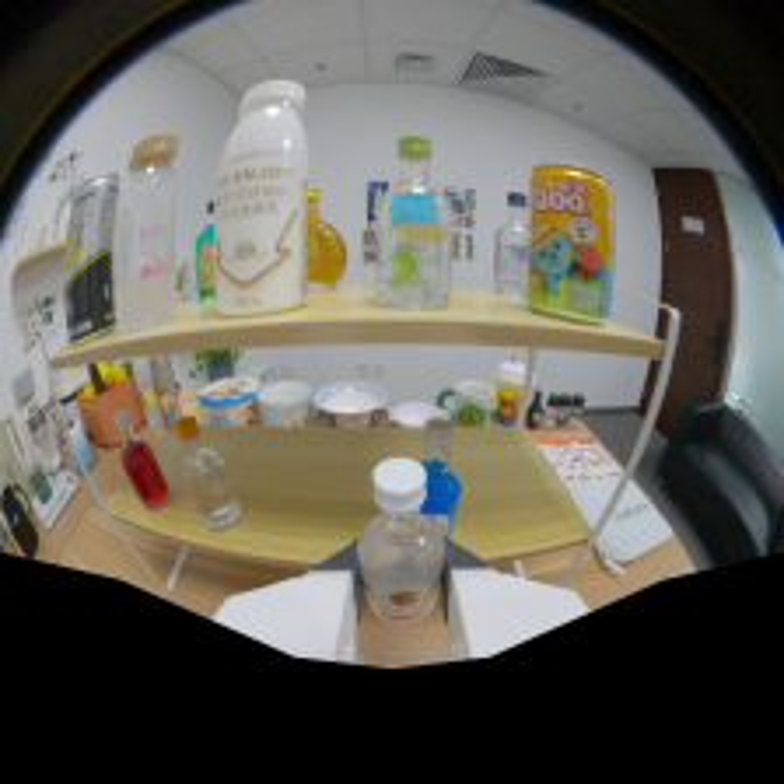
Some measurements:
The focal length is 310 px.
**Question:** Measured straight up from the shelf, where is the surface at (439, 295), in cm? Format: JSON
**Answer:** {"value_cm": 17.8}

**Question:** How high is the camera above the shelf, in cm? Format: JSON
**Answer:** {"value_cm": 19.4}

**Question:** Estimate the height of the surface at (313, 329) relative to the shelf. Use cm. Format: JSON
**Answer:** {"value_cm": 16.6}

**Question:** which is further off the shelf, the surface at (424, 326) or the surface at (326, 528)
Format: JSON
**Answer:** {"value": "surface at (424, 326)"}

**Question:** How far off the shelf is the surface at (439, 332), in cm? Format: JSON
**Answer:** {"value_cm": 16.5}

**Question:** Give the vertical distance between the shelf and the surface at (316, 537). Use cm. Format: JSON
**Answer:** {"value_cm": 0.0}

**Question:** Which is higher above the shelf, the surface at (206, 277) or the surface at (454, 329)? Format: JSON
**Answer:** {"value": "surface at (206, 277)"}

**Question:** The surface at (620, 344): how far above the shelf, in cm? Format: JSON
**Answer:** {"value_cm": 16.5}

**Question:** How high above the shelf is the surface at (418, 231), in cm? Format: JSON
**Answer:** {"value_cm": 21.0}

